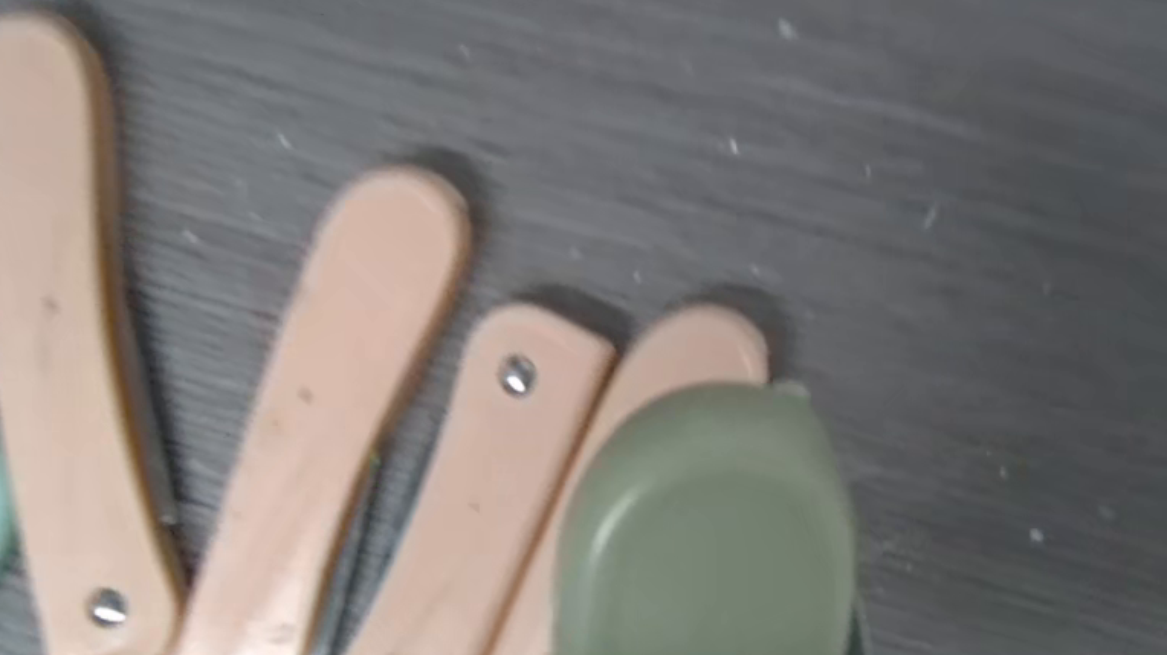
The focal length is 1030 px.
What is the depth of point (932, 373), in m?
0.163
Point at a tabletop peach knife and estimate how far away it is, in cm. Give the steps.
Position in the image: (393, 232)
Edge pixels: (237, 458), (356, 502)
Size in pixels = sqrt((356 - 237)^2 + (502 - 458)^2) = 127 px
Actual size ≈ 1.9 cm
Depth = focal length * actual size / size in pixels = 1030 * 1.9 / 127 = 15.4 cm
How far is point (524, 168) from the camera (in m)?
0.164
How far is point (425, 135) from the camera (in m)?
0.165
